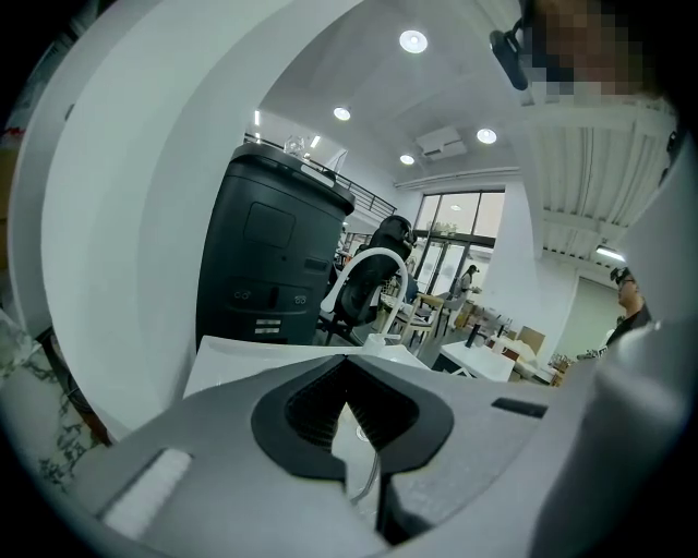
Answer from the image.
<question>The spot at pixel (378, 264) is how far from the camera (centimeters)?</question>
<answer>Its depth is about 110.0 centimeters.</answer>
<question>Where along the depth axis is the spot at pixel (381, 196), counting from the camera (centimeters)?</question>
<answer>I'd say 607.4 centimeters.</answer>
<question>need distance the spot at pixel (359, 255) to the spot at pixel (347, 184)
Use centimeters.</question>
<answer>The distance is about 606.8 centimeters.</answer>
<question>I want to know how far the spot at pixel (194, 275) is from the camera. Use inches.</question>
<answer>Estimated at 11.4 inches.</answer>
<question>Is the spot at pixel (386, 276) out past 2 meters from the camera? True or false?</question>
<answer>False</answer>
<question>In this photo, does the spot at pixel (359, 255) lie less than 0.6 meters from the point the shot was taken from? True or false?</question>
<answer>True</answer>
